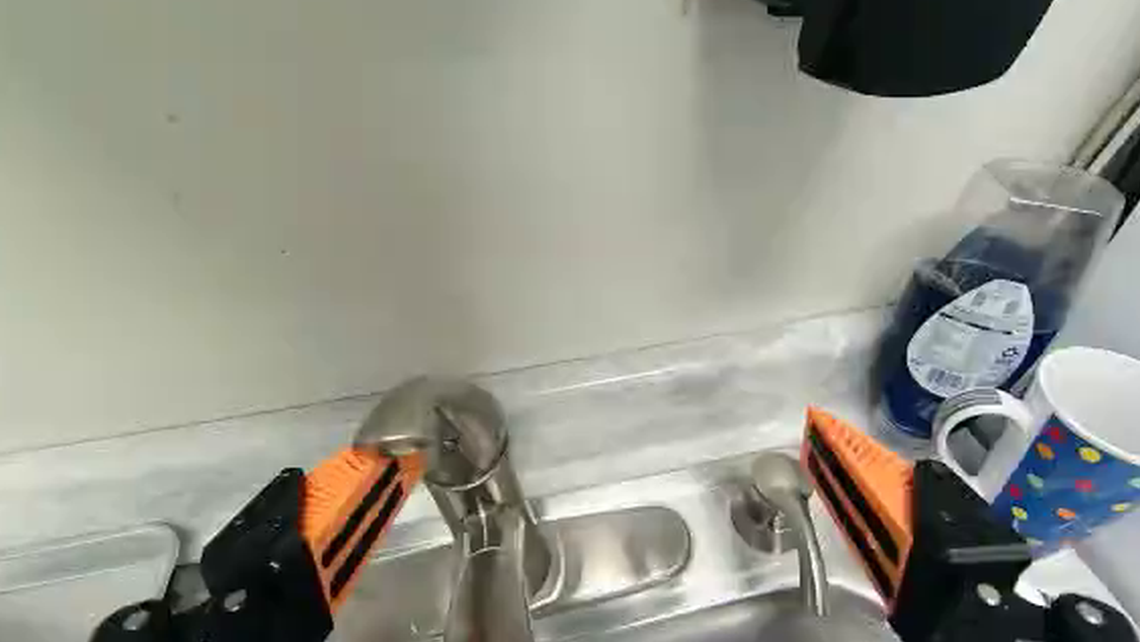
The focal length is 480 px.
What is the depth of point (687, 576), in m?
0.342
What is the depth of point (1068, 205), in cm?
25.5
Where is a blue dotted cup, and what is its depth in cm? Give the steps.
Location: (1104, 432)
Endpoints: (1036, 368), (1119, 515)
Size in pixels = √((1119 - 1036)² + (515 - 368)²) = 169 px
Actual size ≈ 9.2 cm
Distance from the camera = focal length × actual size / size in pixels = 480 × 9.2 / 169 = 26.1 cm
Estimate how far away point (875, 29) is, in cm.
15.8
